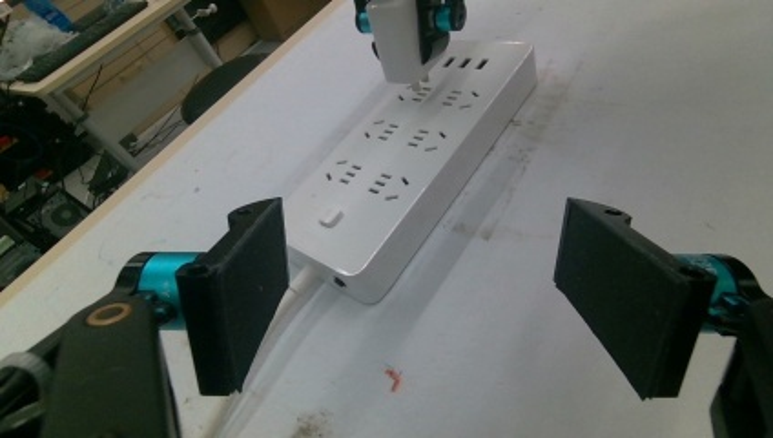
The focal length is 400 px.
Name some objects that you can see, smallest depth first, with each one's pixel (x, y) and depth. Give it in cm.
1. white power strip: [360, 218], 22.5 cm
2. black keyboard: [42, 66], 111.6 cm
3. black stool: [219, 81], 118.0 cm

